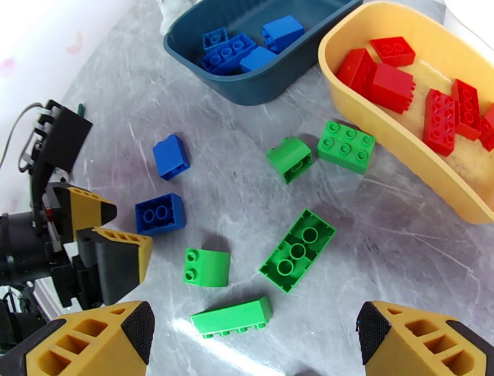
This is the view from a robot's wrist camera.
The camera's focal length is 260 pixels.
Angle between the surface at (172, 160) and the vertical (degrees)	89
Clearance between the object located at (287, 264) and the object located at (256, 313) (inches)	0.5
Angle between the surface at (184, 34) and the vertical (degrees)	7
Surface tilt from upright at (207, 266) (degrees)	36
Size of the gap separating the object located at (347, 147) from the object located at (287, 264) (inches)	1.9
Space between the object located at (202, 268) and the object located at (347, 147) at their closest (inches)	4.6
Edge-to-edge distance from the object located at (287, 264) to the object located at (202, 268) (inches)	1.3
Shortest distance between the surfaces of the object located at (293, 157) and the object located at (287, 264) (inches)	1.2
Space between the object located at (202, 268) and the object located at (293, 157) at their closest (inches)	3.2
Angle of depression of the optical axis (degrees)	68
